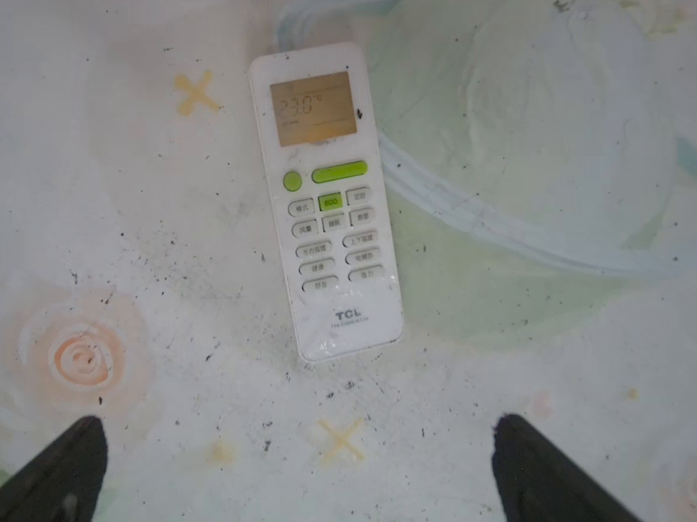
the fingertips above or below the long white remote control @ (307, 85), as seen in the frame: Below.
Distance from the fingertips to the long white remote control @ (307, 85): 14.1 cm.
